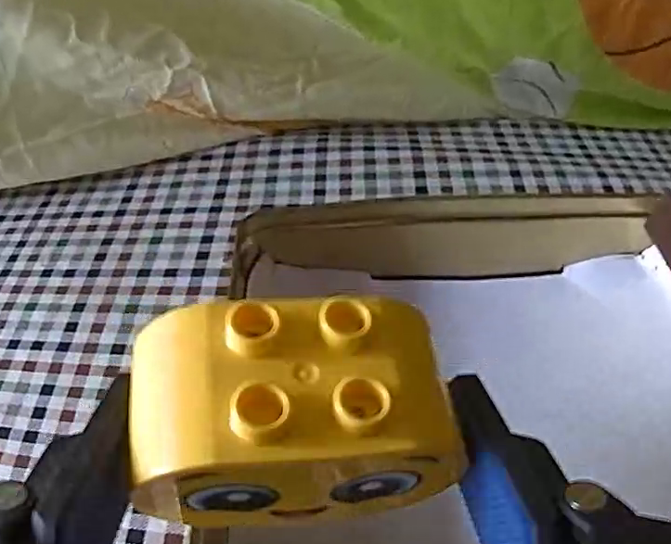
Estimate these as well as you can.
Of the spot at pixel <256, 338> and the spot at pixel <217, 8>, the one sitting further away is the spot at pixel <217, 8>.
distance from the spot at pixel <256, 338> to the spot at pixel <523, 6> is roughly 25.0 centimetres
The spot at pixel <318, 12> lies at roughly 27.1 centimetres from the camera.
The camera is separated from the spot at pixel <657, 33> by 26.6 centimetres.
